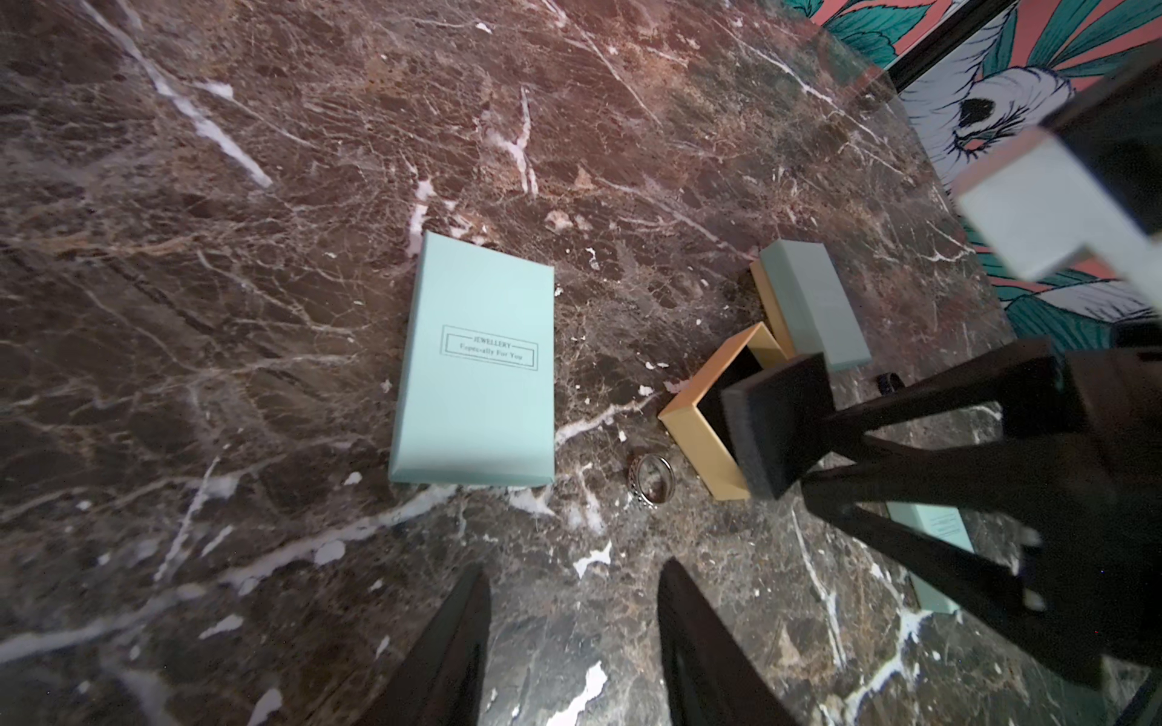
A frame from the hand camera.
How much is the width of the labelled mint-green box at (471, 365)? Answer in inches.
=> About 2.0in, judging by the image.
